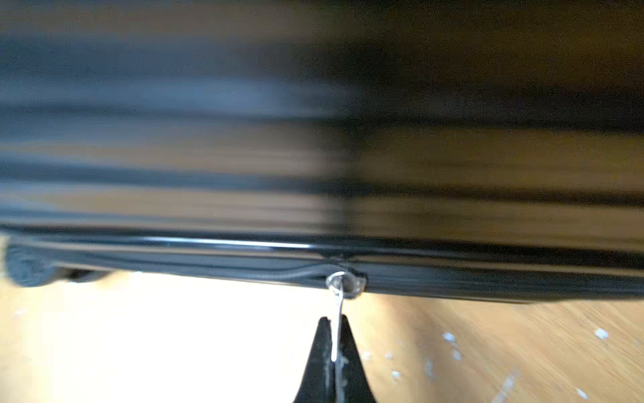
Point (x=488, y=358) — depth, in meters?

~0.158 meters

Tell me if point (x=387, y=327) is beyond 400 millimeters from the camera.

no

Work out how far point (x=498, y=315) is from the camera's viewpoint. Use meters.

~0.169 meters

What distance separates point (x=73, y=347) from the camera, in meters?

~0.168 meters

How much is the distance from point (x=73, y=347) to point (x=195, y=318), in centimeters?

~9.0 centimeters

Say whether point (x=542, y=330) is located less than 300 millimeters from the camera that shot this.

yes

